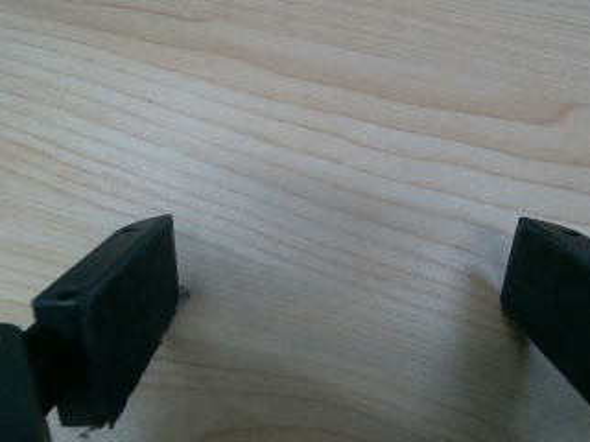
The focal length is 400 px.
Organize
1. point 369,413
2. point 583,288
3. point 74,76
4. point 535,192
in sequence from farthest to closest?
1. point 74,76
2. point 535,192
3. point 369,413
4. point 583,288

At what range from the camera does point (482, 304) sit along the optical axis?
0.099 meters

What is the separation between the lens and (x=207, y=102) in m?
0.132

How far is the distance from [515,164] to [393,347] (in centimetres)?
6.7

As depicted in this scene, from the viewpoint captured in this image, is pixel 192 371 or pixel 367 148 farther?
pixel 367 148

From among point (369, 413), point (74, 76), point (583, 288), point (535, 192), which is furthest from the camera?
point (74, 76)

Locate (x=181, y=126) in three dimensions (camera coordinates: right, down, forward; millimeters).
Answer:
(-36, -30, 128)

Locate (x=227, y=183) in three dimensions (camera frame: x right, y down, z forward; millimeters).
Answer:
(-20, -11, 118)

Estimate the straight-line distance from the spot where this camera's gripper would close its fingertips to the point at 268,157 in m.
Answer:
0.033

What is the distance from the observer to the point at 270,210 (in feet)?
0.371

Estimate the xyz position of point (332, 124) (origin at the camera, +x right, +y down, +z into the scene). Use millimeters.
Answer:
(12, -31, 127)

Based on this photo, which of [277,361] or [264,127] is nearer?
[277,361]

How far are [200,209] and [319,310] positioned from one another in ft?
0.145

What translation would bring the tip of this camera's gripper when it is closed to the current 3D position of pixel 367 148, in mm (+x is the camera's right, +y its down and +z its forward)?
(12, -29, 10)

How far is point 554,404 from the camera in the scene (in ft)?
0.291

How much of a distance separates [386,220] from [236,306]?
0.046 metres

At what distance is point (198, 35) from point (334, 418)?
5.27 inches

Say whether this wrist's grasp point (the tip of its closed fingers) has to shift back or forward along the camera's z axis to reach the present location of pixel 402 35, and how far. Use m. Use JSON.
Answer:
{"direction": "forward", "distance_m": 0.033}

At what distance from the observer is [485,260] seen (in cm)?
10.5

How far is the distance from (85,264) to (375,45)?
0.121 m

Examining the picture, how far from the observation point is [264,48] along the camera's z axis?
0.143 m

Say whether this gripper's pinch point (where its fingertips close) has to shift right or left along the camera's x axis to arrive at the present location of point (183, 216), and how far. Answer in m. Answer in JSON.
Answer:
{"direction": "left", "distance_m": 0.041}

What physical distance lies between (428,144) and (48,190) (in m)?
0.114

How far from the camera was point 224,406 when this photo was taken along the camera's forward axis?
9.1 cm

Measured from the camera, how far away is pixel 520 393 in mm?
90

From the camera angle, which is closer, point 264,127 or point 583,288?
point 583,288

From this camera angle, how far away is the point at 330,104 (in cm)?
13.1
